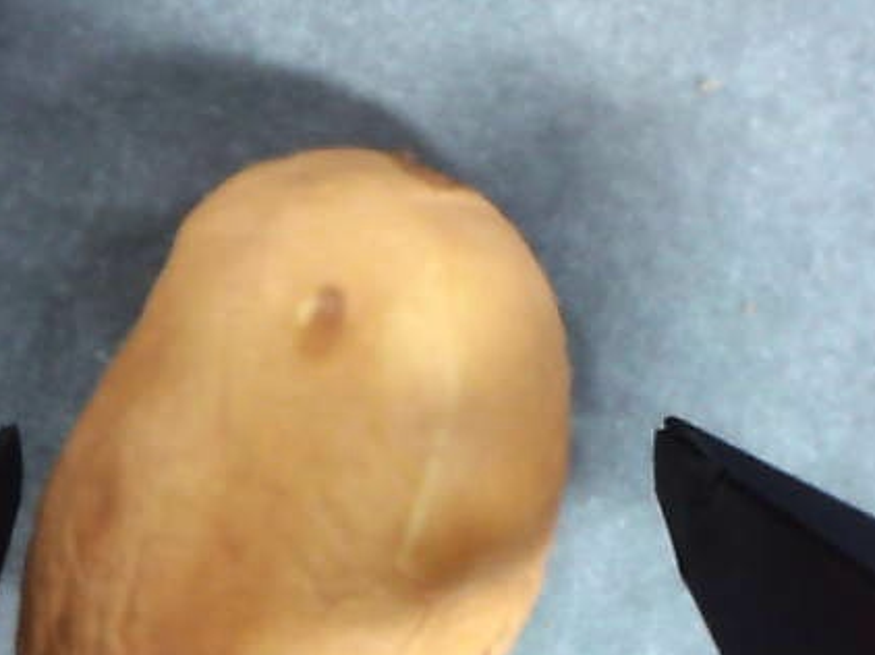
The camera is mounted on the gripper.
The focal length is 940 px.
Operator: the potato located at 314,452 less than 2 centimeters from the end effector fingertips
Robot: no
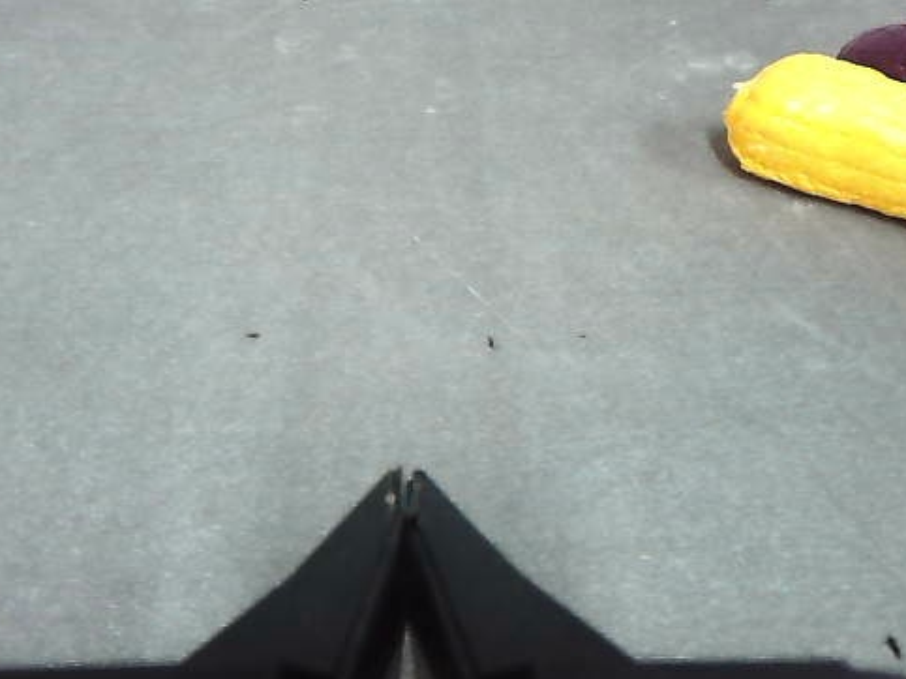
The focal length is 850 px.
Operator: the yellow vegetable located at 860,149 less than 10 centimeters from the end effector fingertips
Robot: no
